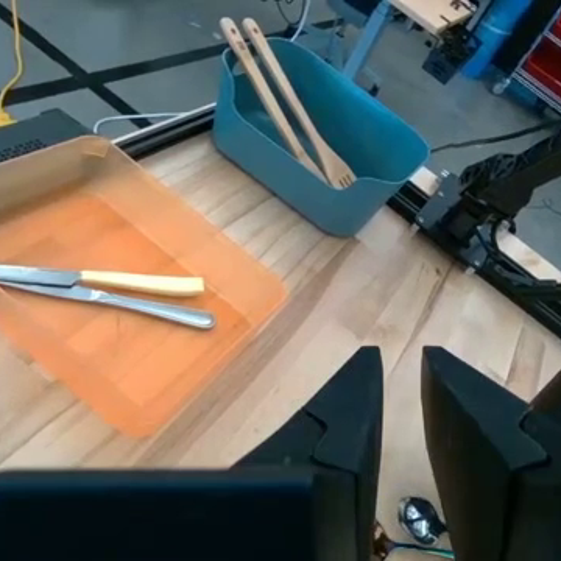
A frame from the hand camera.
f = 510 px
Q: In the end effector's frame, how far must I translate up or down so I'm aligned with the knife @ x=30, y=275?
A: down: 84 mm
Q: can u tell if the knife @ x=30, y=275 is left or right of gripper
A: left
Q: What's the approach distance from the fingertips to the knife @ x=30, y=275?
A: about 311 mm
